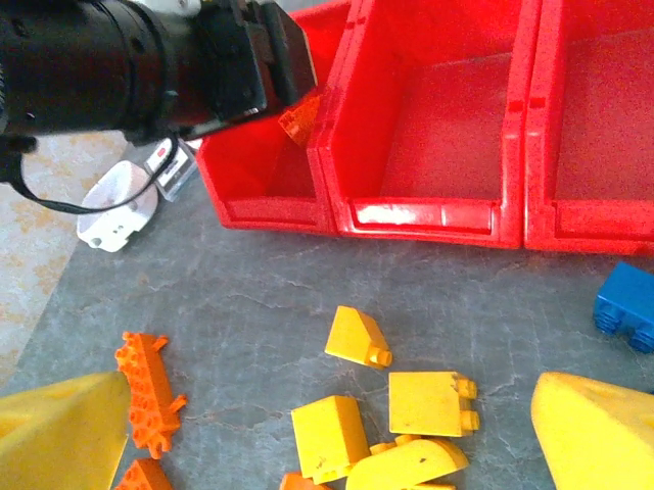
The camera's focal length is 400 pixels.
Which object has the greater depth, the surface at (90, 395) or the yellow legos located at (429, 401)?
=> The yellow legos located at (429, 401)
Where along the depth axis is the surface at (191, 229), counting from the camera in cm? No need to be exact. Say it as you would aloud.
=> Forty-two centimetres
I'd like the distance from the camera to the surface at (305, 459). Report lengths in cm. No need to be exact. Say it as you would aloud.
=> Twenty-three centimetres
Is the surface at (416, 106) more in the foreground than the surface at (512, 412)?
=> No
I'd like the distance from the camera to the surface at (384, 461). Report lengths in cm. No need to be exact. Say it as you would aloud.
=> Twenty-one centimetres
